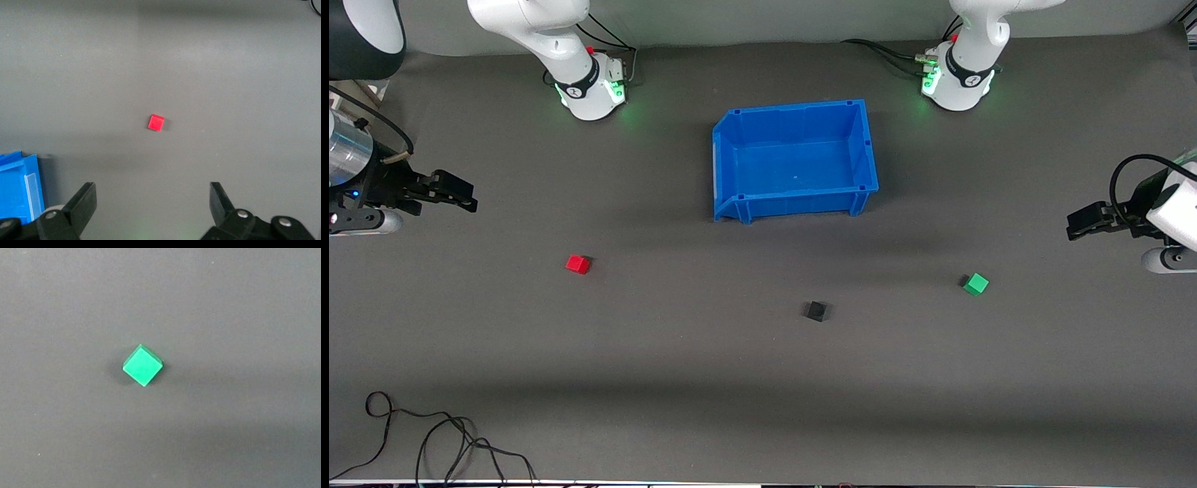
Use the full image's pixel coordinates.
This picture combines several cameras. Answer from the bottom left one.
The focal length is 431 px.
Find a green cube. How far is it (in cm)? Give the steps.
Position in the image: (144, 365)
Edge pixels: (131, 379), (153, 353)
Span in the image = √((153 - 131)² + (379 - 353)²) = 34 px
Physical span ≈ 4.1 cm
Depth = focal length × physical span / span in the image = 431 × 4.1 / 34 = 52.0 cm
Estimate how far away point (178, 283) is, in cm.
53.8
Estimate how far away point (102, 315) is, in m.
0.549
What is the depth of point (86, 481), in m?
0.598
